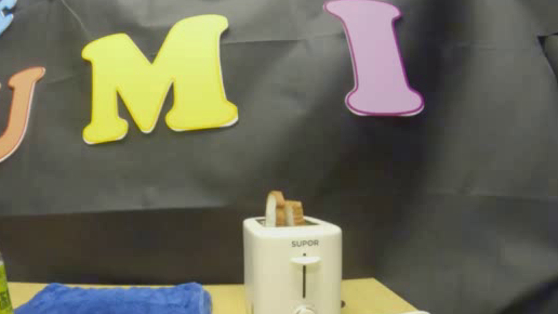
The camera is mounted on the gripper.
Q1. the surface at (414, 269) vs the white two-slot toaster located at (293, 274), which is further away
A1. surface at (414, 269)

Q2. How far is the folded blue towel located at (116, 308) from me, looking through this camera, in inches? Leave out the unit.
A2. 18.0

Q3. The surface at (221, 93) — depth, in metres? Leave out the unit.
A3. 0.694

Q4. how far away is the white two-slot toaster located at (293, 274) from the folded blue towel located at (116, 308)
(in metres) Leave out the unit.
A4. 0.303

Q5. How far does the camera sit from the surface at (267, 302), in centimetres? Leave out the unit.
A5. 41.2

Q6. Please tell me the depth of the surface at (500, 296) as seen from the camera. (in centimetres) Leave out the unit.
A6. 55.3

